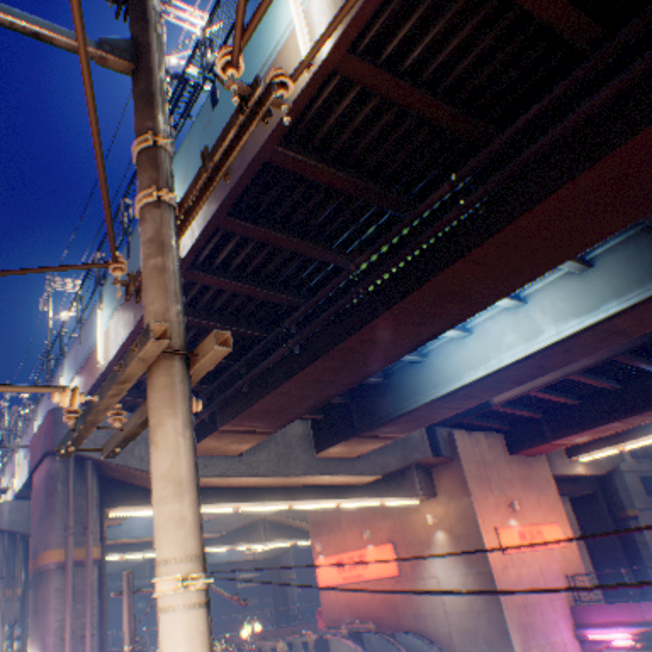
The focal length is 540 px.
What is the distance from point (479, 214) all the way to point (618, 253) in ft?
18.0

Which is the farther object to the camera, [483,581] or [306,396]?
[483,581]

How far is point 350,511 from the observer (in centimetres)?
3001

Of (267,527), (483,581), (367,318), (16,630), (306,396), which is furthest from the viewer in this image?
(267,527)

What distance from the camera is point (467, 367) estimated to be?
15881 millimetres

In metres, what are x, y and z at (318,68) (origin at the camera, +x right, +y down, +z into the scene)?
(-0.15, -3.37, 7.46)

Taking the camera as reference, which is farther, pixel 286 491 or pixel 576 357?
pixel 286 491

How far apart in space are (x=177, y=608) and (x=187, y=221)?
6.50ft

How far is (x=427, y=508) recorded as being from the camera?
26.0 meters

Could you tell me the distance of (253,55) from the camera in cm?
898

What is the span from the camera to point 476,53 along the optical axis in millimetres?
8013

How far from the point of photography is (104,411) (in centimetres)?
281

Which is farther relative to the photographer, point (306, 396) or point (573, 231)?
point (306, 396)

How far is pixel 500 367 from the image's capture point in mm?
15119

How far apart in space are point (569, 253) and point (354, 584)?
2434 cm

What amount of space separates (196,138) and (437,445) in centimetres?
1873

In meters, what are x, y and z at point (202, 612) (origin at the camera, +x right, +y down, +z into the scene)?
(-0.48, 1.11, 1.99)

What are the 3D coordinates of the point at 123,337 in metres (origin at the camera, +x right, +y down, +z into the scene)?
(-5.14, 0.29, 13.13)

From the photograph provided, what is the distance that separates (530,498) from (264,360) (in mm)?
18257

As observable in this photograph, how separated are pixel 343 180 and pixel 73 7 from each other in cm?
754

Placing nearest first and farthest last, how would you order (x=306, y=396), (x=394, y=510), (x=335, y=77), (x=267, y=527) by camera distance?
(x=335, y=77) < (x=306, y=396) < (x=394, y=510) < (x=267, y=527)

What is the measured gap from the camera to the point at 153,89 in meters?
3.19

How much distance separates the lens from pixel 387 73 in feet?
26.3
